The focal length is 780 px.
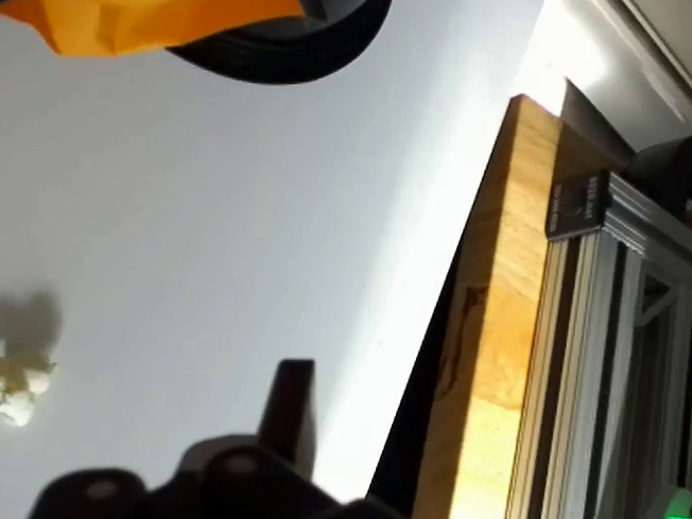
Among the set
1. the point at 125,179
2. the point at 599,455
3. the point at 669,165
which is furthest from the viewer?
the point at 669,165

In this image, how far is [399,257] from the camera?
1.245ft

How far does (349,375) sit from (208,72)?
14.5cm

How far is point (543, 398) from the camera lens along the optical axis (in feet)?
1.308

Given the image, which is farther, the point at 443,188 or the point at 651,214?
the point at 651,214

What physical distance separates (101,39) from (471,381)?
0.782 feet

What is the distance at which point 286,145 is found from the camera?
0.353 meters

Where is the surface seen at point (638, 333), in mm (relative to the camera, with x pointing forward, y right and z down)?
(423, 162, 41)

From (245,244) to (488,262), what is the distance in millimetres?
149

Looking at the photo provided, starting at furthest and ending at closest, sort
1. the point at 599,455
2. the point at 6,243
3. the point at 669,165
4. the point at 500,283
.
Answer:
the point at 669,165
the point at 500,283
the point at 599,455
the point at 6,243

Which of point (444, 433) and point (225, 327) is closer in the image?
point (225, 327)

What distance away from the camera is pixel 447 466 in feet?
1.256

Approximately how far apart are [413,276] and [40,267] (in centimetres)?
17.4

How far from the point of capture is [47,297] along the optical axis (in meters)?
0.281

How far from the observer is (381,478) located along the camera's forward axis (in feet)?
1.311

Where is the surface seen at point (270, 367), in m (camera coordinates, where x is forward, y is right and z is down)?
(0.327, -0.032, 0.046)

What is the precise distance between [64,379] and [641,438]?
293 mm

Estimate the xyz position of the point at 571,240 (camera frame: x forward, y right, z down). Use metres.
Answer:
(0.429, 0.125, -0.010)

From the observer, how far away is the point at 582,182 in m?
0.435

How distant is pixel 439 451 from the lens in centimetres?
39.0

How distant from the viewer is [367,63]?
0.390 metres

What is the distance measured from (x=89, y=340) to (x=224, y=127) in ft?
0.352

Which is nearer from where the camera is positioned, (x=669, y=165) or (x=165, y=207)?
(x=165, y=207)
